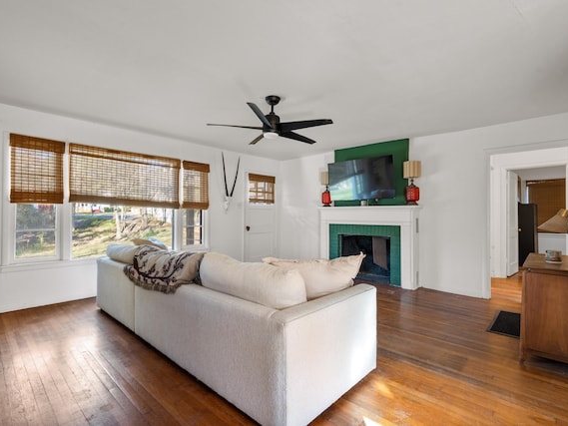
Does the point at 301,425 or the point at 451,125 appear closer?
the point at 301,425

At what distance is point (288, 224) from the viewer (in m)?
6.48

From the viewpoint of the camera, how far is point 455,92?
3.02 metres

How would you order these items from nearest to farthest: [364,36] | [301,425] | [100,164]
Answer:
[301,425], [364,36], [100,164]

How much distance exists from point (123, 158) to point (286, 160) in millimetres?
3323

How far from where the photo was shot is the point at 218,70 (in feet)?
8.26

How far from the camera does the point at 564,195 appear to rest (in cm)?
627

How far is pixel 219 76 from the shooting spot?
2624 millimetres

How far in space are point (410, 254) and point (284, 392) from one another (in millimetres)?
3709

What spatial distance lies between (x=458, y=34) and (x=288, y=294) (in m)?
2.07

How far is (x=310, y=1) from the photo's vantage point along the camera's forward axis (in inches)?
67.5

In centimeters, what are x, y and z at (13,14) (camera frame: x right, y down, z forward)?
(-168, -123, 180)

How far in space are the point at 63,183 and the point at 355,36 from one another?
12.4 ft

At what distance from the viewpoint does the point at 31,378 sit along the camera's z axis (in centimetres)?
202

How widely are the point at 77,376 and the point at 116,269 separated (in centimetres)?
109

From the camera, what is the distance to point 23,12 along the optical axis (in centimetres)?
178

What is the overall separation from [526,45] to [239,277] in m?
2.60

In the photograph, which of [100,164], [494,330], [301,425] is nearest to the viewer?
[301,425]

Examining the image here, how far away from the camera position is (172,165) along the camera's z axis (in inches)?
188

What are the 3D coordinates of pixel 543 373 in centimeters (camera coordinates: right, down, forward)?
(188, 117, 222)

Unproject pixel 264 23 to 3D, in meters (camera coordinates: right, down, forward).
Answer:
(-0.13, -1.22, 1.92)

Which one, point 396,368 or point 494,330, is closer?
point 396,368

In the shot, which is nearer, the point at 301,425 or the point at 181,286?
the point at 301,425
